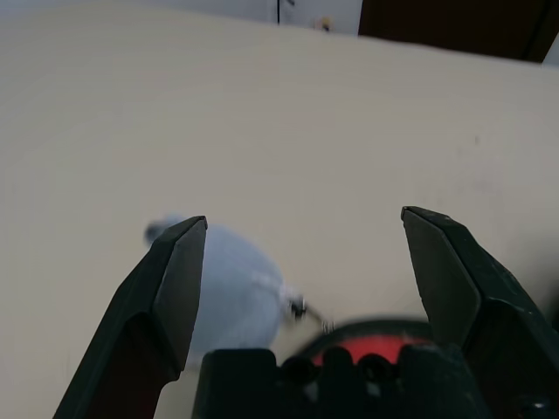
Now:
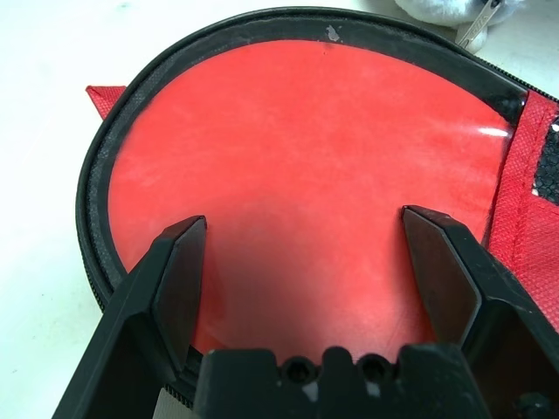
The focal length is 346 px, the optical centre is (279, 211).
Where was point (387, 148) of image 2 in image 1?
out of view
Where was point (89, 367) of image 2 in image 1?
on the gripper
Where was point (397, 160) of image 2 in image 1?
out of view
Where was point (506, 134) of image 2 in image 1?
out of view
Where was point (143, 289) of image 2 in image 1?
on the gripper
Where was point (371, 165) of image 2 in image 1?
out of view
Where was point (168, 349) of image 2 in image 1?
on the gripper
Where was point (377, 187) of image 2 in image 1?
out of view
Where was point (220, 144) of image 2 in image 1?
out of view
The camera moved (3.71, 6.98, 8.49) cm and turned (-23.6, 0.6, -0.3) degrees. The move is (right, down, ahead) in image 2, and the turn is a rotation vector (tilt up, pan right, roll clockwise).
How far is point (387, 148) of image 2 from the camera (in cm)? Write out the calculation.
Same point in image 1: out of view, so can't triangulate
Depth ≈ 13.5 cm
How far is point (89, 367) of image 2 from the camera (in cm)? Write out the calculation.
Same point in image 1: it moves with the camera, so can't triangulate
Depth ≈ 6.5 cm
